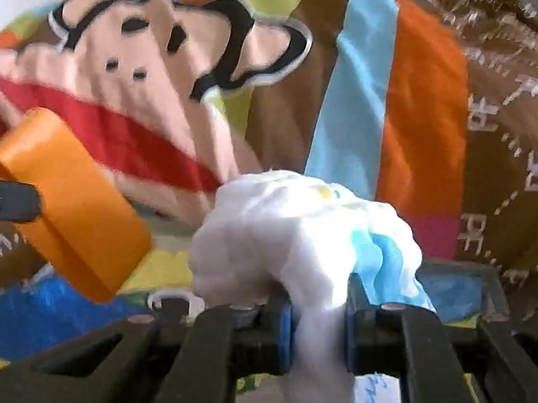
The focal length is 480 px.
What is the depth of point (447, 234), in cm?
40.2
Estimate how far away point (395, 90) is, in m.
0.424
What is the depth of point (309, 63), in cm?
46.1
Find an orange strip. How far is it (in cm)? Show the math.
Position in the image: (424, 141)
Opposite edges: (386, 104), (466, 113)
Size in the image = √((466 - 386)² + (113 - 104)²) = 81 px
Actual size ≈ 7.3 cm
Distance from the camera = focal length × actual size / size in the image = 480 × 7.3 / 81 = 43.3 cm
